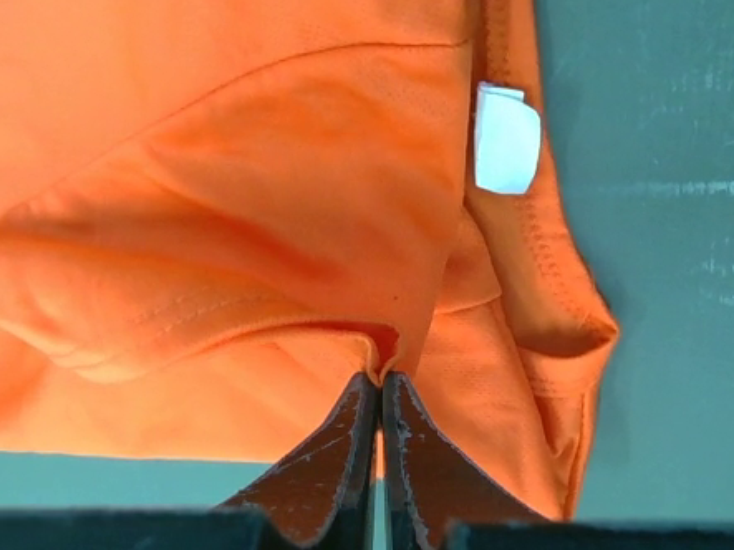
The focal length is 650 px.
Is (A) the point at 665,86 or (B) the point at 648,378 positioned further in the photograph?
(B) the point at 648,378

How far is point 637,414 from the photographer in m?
0.199

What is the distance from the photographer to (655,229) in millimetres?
175

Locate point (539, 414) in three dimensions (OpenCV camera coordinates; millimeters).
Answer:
(52, 43, 194)

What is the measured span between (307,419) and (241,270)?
6.5 cm

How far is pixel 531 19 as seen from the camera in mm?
161

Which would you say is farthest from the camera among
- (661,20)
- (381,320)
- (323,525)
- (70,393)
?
(70,393)

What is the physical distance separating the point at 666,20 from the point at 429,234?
0.078m

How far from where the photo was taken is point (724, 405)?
0.189 metres

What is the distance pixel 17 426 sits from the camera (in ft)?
0.891

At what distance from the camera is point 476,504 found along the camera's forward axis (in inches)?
2.99

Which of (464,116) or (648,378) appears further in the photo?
(648,378)

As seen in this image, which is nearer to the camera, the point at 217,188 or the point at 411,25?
the point at 411,25

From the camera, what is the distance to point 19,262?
227 millimetres

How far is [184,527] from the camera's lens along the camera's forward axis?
0.033m

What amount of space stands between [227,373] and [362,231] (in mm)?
83

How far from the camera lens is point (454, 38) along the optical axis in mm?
160

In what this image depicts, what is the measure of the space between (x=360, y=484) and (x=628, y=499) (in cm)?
16.3

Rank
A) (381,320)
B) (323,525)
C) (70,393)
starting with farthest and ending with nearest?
1. (70,393)
2. (381,320)
3. (323,525)

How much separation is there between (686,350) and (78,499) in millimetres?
282

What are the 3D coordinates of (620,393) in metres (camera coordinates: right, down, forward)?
(0.079, 0.037, 0.198)

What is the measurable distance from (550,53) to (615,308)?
0.075m

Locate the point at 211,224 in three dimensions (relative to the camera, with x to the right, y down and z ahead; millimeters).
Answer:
(-48, -15, 203)
